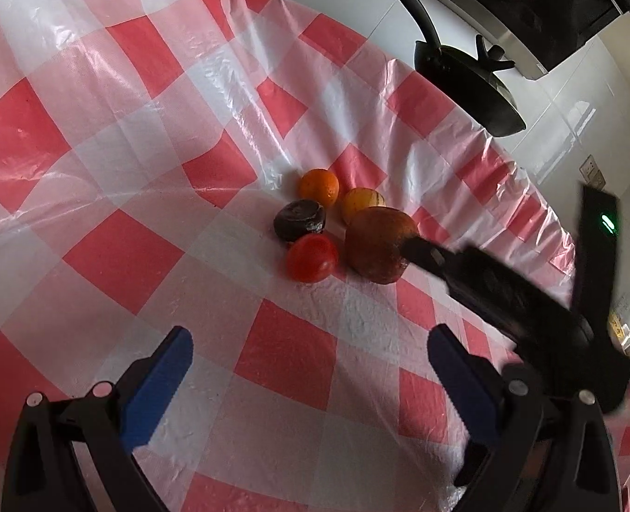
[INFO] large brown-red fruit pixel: (x=377, y=242)
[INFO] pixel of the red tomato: (x=311, y=258)
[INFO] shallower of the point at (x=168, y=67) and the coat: coat not found
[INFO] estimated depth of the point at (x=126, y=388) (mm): 63
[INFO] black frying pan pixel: (x=474, y=82)
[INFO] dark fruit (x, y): (x=299, y=220)
